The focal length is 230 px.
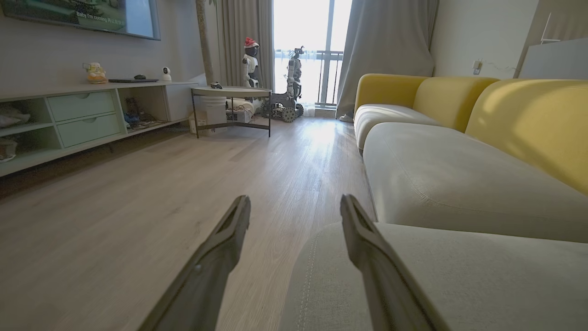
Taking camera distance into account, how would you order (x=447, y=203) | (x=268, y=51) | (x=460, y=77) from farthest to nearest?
1. (x=268, y=51)
2. (x=460, y=77)
3. (x=447, y=203)

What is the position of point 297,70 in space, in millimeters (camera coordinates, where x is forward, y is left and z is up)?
(3174, -66, 1320)

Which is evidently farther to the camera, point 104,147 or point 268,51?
point 268,51

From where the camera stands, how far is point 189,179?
4.578ft

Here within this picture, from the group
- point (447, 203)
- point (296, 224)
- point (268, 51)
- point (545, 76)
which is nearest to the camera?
point (447, 203)

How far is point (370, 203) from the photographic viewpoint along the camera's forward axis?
1204 mm

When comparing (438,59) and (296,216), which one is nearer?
(296,216)

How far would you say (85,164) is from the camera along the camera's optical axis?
1.54 metres

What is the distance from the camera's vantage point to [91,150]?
181.0 centimetres

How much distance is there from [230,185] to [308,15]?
3154 mm

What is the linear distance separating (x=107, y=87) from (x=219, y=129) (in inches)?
46.88

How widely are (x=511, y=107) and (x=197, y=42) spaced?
3103 millimetres

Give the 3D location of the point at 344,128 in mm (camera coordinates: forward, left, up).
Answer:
(2877, -644, 458)

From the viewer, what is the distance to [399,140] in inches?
41.21

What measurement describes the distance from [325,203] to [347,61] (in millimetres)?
2632

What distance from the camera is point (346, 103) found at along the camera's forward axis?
3168mm

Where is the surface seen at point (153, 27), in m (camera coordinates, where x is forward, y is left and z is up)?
(2.113, 1.322, 1.300)

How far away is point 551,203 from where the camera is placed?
55.0 centimetres

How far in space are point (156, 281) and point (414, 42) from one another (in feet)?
11.34

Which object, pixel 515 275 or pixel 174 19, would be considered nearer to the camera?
pixel 515 275

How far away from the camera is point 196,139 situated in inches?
86.67

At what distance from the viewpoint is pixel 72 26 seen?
1.47 metres

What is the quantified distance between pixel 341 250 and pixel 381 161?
2.429ft
